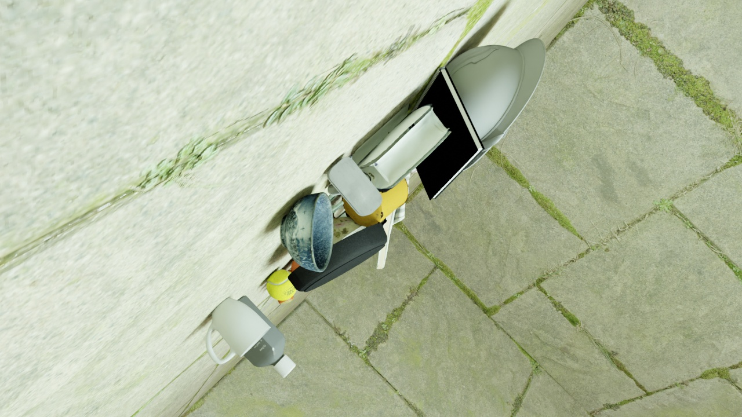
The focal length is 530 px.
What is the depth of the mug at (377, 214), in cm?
103.8
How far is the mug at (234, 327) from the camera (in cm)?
93.5
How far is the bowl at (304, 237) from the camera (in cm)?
76.7
